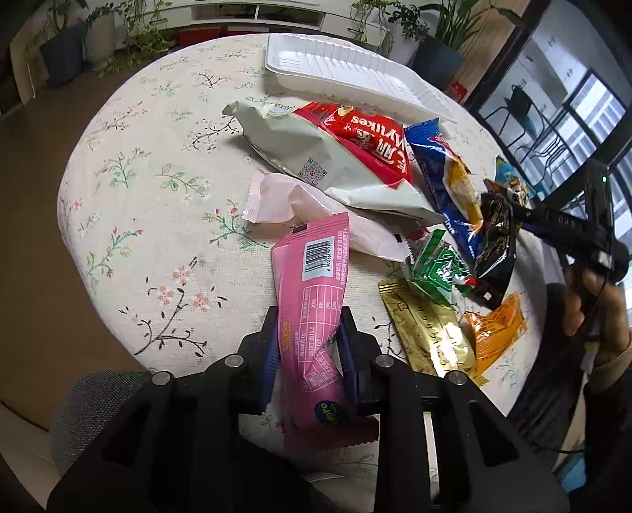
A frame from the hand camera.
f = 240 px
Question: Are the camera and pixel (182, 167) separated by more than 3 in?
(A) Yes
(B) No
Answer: A

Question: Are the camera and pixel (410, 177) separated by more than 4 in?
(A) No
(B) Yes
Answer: B

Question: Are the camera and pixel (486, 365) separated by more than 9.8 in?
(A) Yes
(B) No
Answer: B

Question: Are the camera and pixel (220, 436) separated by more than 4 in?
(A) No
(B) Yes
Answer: A

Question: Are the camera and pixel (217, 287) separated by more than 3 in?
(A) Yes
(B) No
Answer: A

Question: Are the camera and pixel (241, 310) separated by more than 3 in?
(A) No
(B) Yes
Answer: B

